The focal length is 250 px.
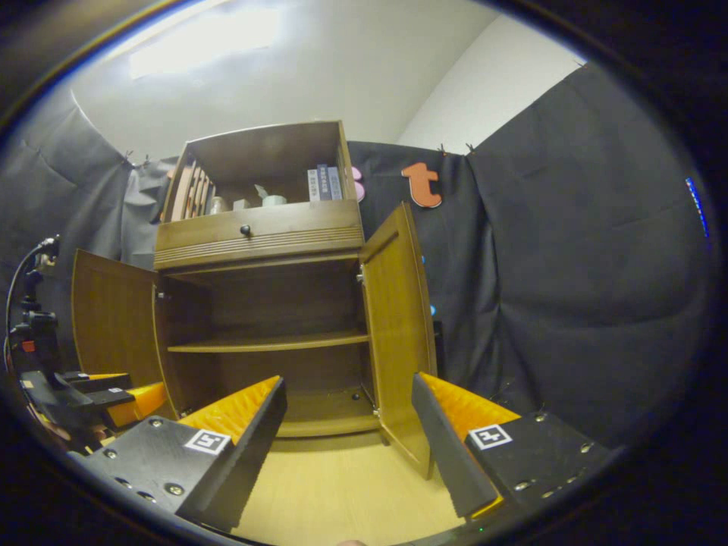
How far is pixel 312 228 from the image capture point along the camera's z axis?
0.56m

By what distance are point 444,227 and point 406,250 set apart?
86.0 cm

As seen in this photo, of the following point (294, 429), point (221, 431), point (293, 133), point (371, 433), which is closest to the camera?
point (221, 431)

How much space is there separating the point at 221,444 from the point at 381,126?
2.81 meters

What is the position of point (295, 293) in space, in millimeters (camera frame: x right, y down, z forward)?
(-258, 86, 888)

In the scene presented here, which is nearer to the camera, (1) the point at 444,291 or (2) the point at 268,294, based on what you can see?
(2) the point at 268,294

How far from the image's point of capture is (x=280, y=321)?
85.4 cm

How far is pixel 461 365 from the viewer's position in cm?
96.7

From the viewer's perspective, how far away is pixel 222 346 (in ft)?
1.71

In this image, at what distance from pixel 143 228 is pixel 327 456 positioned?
1.22 m

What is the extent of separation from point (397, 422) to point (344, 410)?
32.1cm

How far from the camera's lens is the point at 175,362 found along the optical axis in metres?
0.47

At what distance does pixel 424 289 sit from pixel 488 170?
1198 mm

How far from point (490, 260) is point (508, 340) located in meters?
0.43

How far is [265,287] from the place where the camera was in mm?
864

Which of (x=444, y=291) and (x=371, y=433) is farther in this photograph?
(x=444, y=291)

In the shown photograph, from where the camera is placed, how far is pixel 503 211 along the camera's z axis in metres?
1.01

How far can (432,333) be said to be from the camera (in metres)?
0.28

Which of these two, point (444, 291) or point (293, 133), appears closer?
point (293, 133)

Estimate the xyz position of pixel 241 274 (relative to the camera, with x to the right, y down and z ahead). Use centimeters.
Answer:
(-36.6, 0.5, 66.6)

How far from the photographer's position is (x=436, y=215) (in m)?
1.09

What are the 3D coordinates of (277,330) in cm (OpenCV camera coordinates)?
(-32.2, 24.3, 84.5)

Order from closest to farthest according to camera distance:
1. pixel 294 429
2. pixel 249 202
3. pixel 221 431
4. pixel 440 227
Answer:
pixel 221 431 → pixel 294 429 → pixel 249 202 → pixel 440 227
